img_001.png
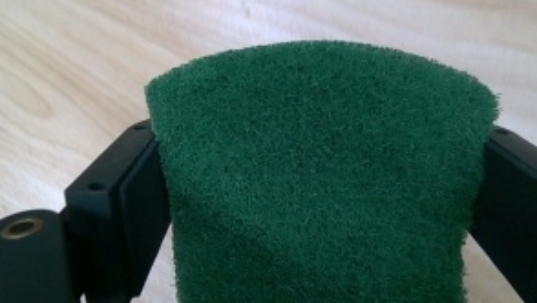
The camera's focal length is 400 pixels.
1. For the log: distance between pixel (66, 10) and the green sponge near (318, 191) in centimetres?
15.4
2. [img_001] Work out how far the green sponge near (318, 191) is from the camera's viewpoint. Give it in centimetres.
8.1
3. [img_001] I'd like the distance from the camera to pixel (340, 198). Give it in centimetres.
8.1
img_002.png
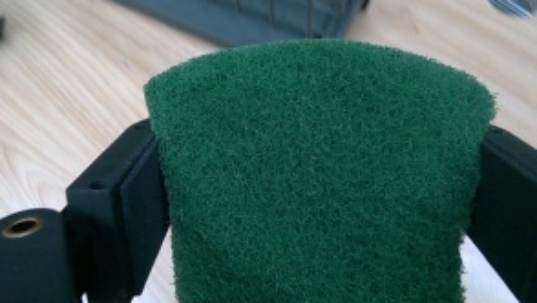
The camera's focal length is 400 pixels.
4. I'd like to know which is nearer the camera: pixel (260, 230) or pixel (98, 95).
pixel (260, 230)
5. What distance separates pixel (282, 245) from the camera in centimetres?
8.2
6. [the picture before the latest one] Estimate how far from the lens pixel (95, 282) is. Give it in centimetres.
7.2
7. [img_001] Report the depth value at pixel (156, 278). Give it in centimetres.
15.4
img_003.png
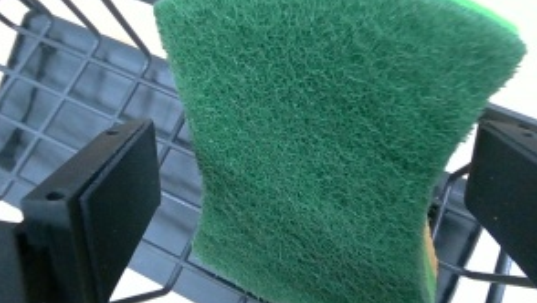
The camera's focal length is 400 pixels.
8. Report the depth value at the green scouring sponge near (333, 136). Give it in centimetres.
9.0
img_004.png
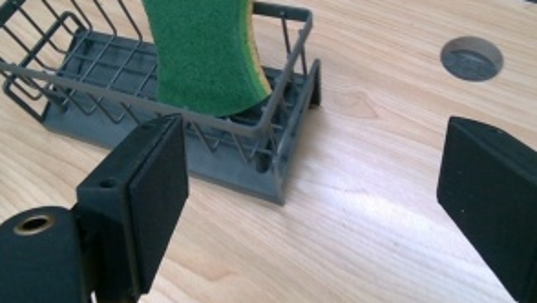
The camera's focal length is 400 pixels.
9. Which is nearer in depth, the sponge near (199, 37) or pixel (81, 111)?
sponge near (199, 37)
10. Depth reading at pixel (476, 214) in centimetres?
8.6
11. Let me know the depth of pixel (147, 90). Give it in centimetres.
32.7
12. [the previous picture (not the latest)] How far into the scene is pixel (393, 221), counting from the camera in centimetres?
9.6
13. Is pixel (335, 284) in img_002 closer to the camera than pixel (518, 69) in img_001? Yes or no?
yes
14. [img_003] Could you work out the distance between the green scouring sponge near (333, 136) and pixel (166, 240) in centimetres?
11.9
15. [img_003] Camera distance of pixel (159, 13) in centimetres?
8.7
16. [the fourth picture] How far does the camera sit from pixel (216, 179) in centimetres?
29.9
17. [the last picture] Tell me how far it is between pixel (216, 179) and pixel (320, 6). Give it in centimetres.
20.5
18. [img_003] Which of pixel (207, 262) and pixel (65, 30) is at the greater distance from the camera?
pixel (65, 30)
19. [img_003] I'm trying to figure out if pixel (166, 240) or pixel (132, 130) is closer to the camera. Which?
pixel (132, 130)
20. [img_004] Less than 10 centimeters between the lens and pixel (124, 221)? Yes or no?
yes
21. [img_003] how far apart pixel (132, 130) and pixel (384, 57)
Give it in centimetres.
5.6
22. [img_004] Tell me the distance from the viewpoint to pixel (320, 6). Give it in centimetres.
38.3
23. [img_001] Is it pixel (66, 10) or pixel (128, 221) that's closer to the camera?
pixel (128, 221)
